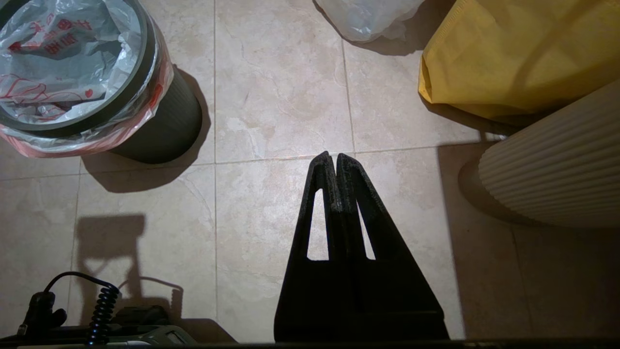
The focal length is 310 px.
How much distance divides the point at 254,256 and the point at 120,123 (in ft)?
1.114

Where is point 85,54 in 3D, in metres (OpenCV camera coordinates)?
(-0.385, -0.209, 0.532)

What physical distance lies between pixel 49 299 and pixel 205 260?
25.0 centimetres

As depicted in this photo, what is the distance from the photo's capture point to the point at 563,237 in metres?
0.607

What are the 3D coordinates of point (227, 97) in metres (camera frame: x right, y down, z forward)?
(-0.185, -0.177, 0.703)

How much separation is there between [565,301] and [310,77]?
67.5 centimetres

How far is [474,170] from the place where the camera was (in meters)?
0.584

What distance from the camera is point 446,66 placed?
58.0cm

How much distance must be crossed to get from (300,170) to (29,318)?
0.479 meters

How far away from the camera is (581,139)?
13.94 inches

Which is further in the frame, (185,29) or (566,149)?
(185,29)

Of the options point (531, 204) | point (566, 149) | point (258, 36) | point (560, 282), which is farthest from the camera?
point (258, 36)

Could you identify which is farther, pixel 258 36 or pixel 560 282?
pixel 258 36

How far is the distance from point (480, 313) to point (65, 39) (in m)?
0.864

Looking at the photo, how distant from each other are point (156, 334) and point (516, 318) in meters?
0.619

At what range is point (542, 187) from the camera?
424 mm

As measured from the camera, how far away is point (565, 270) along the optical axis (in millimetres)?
591

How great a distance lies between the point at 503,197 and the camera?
50.9 centimetres

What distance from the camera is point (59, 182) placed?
0.683 metres

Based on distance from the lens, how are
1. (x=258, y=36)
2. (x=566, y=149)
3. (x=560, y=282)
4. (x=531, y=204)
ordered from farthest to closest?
(x=258, y=36) > (x=560, y=282) > (x=531, y=204) > (x=566, y=149)

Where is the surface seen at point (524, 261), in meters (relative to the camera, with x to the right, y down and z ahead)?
(0.418, 0.167, 0.599)

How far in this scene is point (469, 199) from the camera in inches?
24.74
